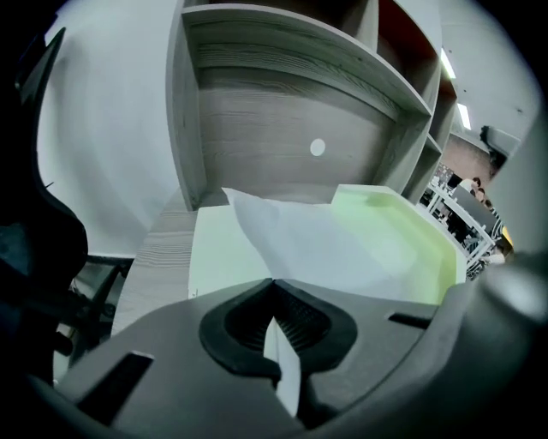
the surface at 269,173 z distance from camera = 13.6 inches.
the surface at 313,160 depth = 13.7 inches.
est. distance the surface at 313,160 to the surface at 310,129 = 3.5 inches.
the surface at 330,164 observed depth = 14.4 inches.
